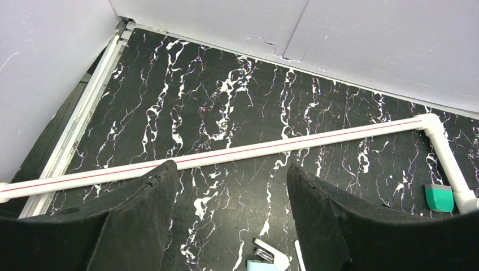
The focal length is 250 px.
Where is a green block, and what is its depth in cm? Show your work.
Position in the image: (439, 197)
Edge pixels: (439, 184), (439, 212)
Span in the image = 212 - 184 = 28 px
Actual span ≈ 5.3 cm
Distance from the camera = focal length × actual span / span in the image = 250 × 5.3 / 28 = 47.3 cm
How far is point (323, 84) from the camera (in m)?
0.559
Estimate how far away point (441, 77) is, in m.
0.512
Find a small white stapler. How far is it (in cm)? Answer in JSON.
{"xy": [270, 255], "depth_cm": 41.2}
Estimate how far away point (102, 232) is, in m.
0.066
